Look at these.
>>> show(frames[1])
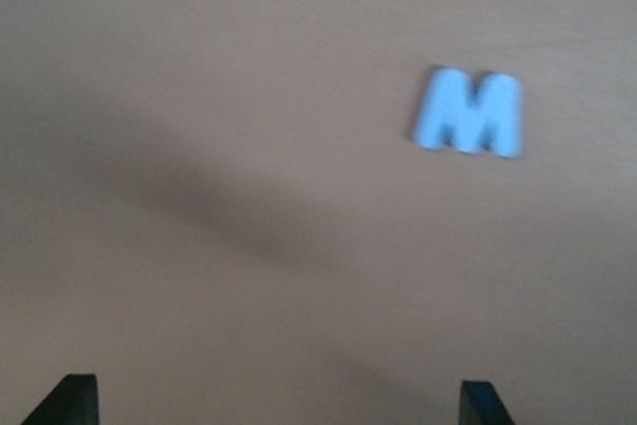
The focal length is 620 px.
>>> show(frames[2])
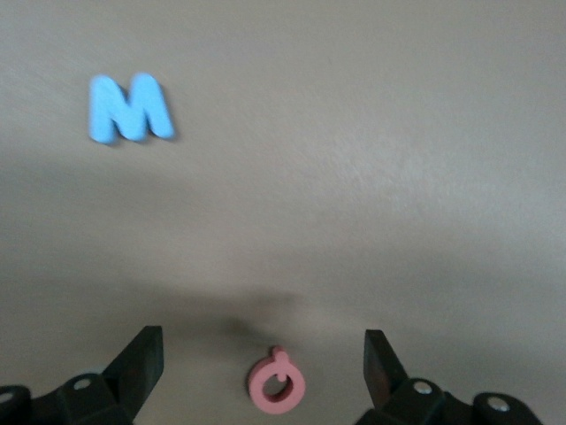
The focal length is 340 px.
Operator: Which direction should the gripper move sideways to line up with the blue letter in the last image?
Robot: Left.
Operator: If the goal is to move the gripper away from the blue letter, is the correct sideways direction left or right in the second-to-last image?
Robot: Left.
